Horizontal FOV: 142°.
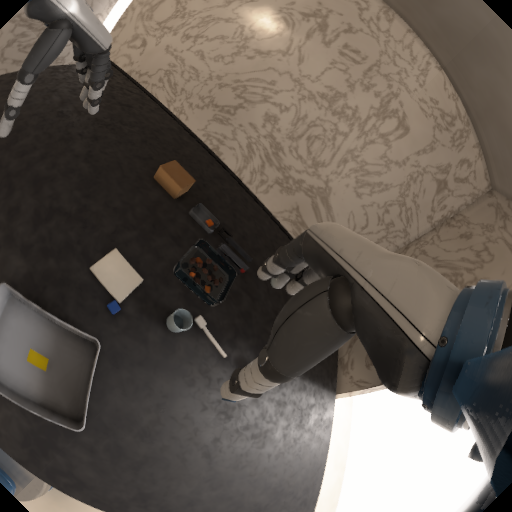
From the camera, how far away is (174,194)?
710 millimetres

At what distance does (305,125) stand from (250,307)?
1035 mm

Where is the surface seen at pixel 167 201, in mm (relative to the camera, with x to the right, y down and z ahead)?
(-326, -201, 693)

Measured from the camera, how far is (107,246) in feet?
1.498

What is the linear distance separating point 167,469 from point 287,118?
1.561m

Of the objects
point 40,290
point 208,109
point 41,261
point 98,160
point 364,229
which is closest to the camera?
point 40,290

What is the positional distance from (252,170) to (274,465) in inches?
59.56

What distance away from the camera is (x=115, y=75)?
75.3cm

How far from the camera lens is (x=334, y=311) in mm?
94

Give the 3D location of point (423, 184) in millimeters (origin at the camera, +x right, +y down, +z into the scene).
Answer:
(1084, -463, 966)

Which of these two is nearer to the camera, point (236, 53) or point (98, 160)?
point (98, 160)

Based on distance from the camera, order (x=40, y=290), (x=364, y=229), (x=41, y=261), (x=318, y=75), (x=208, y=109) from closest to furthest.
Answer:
1. (x=40, y=290)
2. (x=41, y=261)
3. (x=318, y=75)
4. (x=208, y=109)
5. (x=364, y=229)

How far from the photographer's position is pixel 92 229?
437mm

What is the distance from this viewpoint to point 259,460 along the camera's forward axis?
1.382 ft

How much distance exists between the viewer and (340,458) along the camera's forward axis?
155.9cm

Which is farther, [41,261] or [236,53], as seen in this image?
[236,53]

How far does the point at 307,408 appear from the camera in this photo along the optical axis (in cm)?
68.1

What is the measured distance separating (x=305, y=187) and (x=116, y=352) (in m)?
1.267

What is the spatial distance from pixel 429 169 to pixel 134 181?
5.205 feet

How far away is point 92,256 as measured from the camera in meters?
0.412

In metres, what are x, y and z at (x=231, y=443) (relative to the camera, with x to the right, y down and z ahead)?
(-0.070, 0.534, 0.412)

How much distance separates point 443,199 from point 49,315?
188.6 cm

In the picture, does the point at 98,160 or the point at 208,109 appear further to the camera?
the point at 208,109
